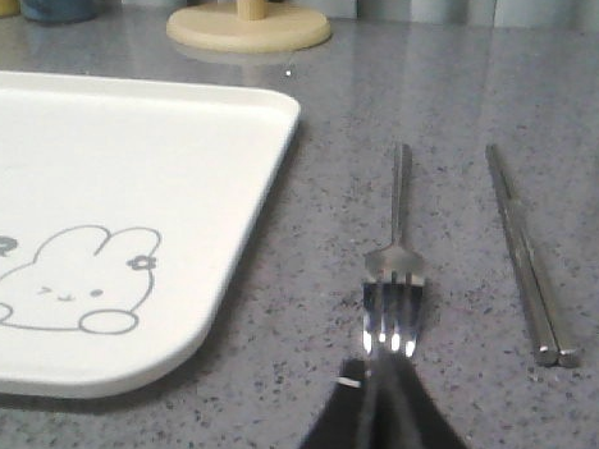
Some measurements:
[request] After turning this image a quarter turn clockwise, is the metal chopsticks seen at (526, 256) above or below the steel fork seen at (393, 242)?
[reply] Below
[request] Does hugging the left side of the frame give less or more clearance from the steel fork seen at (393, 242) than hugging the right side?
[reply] More
